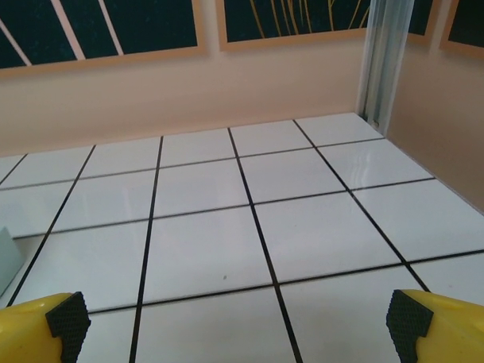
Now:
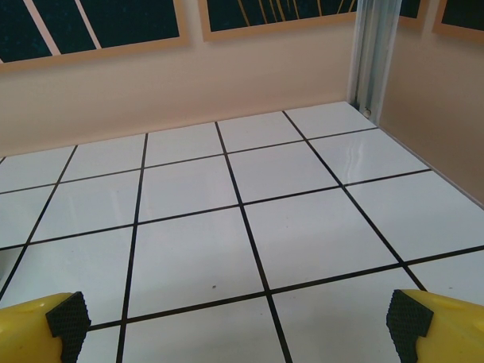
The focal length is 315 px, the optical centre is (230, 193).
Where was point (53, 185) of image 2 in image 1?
[73, 181]
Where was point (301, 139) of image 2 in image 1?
[311, 146]
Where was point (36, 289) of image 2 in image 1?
[56, 274]
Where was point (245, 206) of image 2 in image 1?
[256, 206]
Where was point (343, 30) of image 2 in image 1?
[354, 45]
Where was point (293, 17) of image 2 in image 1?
[306, 31]
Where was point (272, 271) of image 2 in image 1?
[280, 265]
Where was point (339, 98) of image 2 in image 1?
[348, 110]
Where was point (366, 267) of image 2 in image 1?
[370, 265]
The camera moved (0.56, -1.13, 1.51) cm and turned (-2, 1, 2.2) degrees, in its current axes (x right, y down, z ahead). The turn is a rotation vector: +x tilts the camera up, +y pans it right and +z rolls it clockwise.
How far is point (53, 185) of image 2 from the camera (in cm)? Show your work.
Match in image 1: (73, 181)
Lens distortion: small
With the camera's turn undone = (73, 181) rotated by (2, -1, -2.2) degrees = (65, 176)
Shift in x = 65 − 53 = 12 px
Pixels from centre = 65 − 230 = -165 px
Depth = (focal length × move right − pixels from centre × move ahead) / shift = (315 × 0.56 − (-165) × 1.51) / 12 = (176.4 − (-249.15)) / 12 = 425.55 / 12 = 35.5 cm
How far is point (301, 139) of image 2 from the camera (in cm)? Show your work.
Match in image 1: (311, 146)
Lens distortion: small
With the camera's turn undone = (311, 146) rotated by (2, -1, -2.2) degrees = (304, 132)
Shift in y = 132 − 139 = -7 px, too small to triangulate
Estimated depth ≈ 38.7 cm
